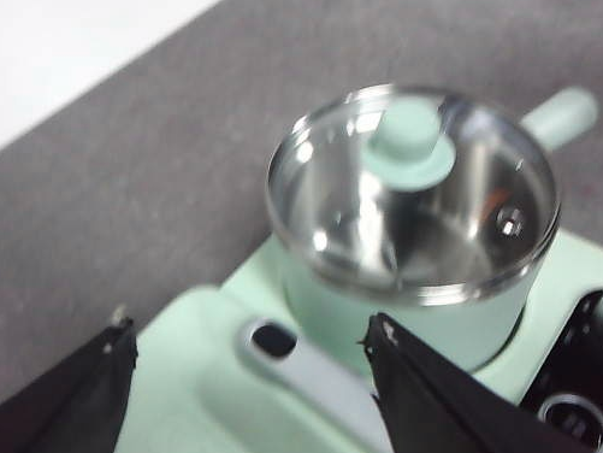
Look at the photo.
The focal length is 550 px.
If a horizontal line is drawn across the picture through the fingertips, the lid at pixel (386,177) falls above it.
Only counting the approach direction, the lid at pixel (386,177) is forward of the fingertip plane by 7 in.
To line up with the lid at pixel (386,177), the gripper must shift right.
